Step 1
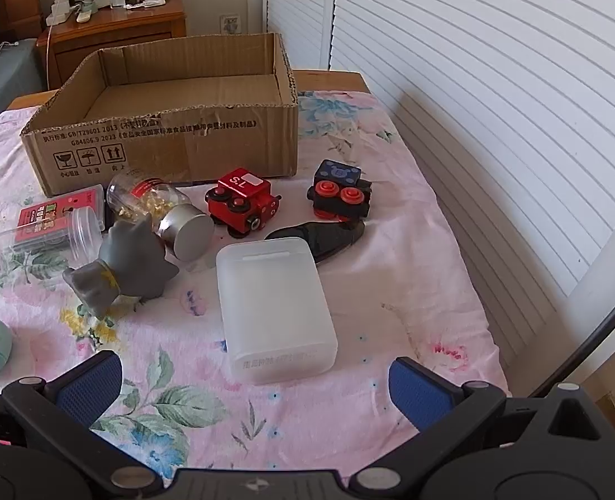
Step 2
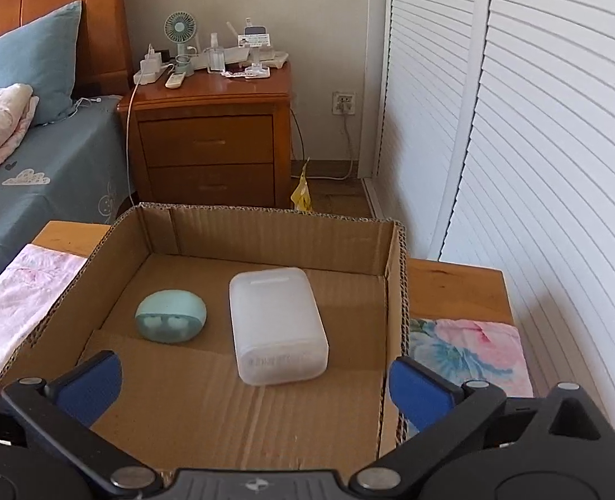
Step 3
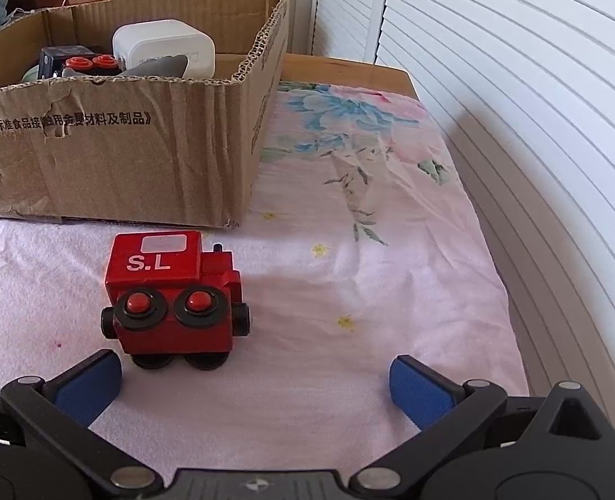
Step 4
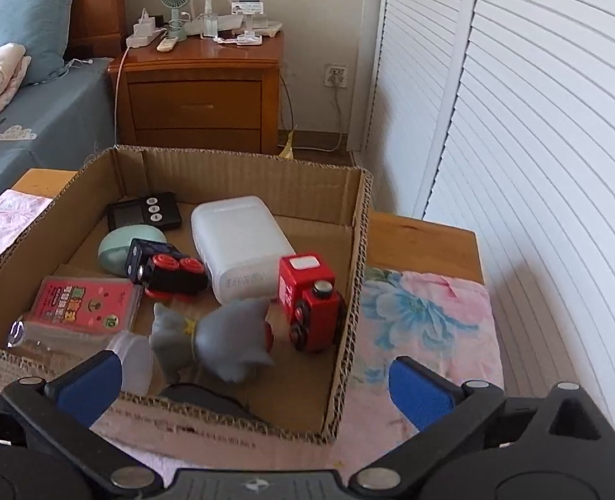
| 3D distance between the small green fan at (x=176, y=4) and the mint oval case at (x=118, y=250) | 108.4 cm |
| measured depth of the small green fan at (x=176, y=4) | 105.9 cm |
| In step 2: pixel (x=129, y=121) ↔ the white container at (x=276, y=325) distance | 97.9 cm |
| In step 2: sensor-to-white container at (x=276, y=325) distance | 28.2 cm |
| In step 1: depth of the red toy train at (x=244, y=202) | 31.7 cm |
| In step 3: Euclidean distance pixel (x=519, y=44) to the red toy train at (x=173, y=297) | 38.7 cm |
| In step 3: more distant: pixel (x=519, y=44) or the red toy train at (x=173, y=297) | Pixel (x=519, y=44) |
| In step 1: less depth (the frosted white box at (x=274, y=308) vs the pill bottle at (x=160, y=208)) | The frosted white box |
